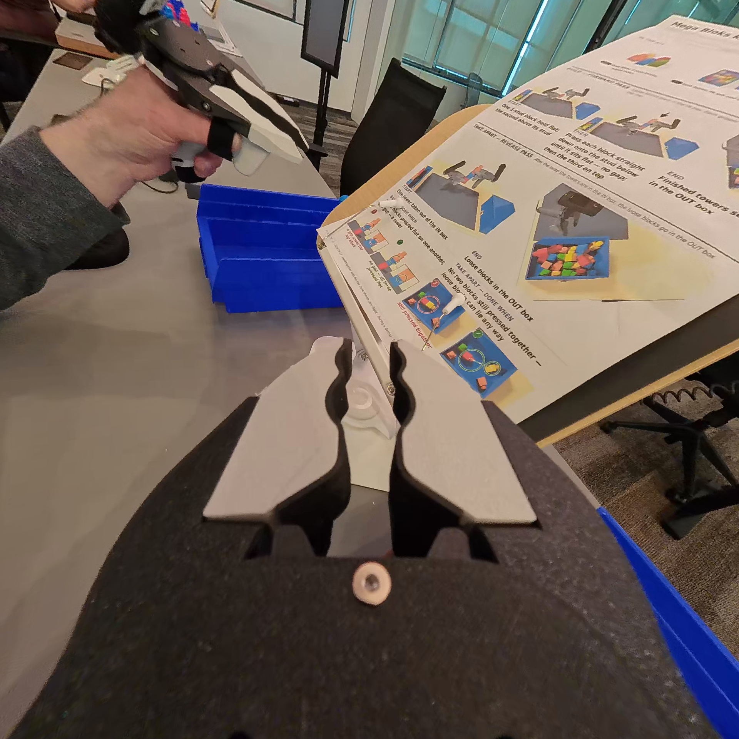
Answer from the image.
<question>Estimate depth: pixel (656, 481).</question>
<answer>Pixel (656, 481) sits about 59.6 inches away.</answer>
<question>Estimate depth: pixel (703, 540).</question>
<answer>Pixel (703, 540) sits about 53.7 inches away.</answer>
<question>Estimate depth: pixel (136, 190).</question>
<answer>Pixel (136, 190) sits about 27.0 inches away.</answer>
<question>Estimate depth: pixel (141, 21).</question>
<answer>Pixel (141, 21) sits about 10.1 inches away.</answer>
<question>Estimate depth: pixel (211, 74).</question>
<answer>Pixel (211, 74) sits about 11.4 inches away.</answer>
